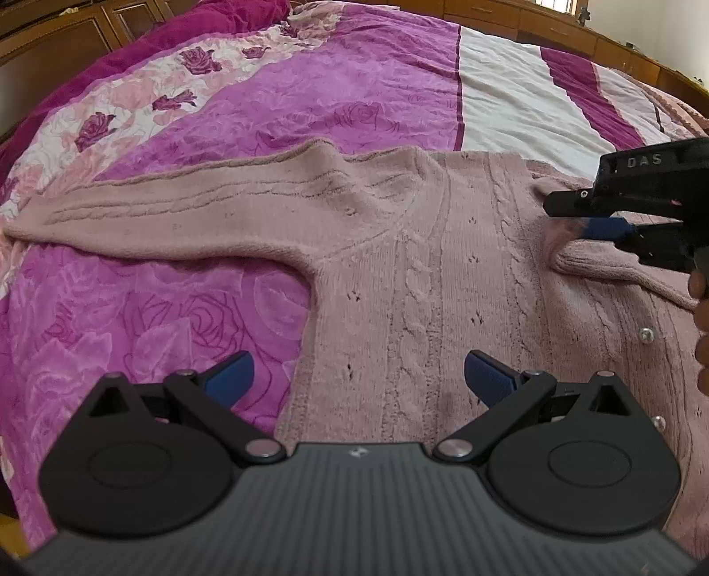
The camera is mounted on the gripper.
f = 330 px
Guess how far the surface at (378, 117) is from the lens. Approximately 0.402 m
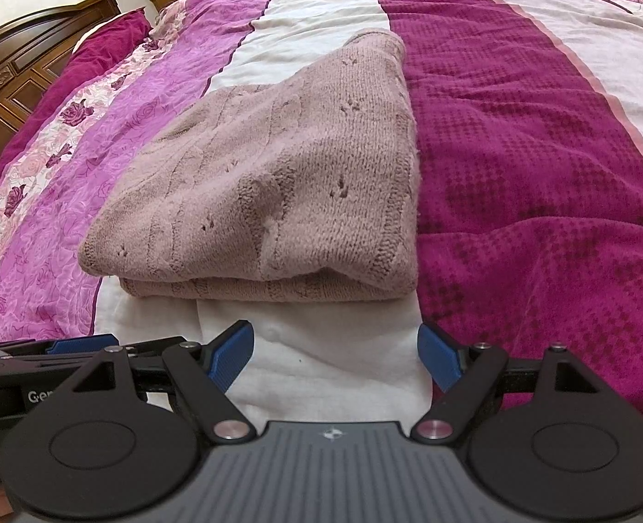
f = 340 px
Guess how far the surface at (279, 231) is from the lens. Approximately 0.165 m
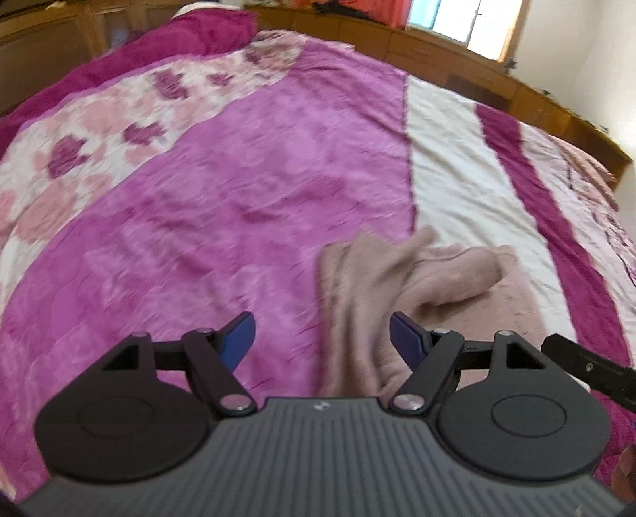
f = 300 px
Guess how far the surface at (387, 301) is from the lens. Approximately 0.288 m
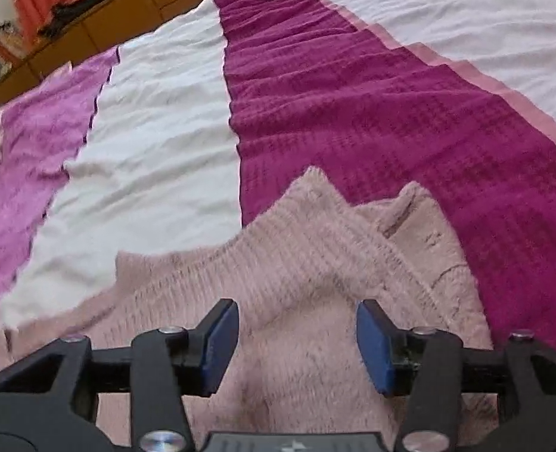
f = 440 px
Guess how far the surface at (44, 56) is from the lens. Approximately 2.066 m
